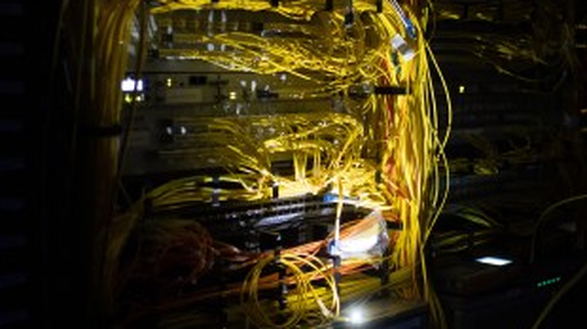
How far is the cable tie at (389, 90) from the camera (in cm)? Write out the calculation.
Opposite edges: (372, 90), (406, 90)
Physical span ≈ 10.1 cm
Apparent span = 406 − 372 = 34 px
Focal length ≈ 800 px
Depth = focal length × physical span ÷ apparent span = 800 × 10.1 ÷ 34 = 237.6 cm
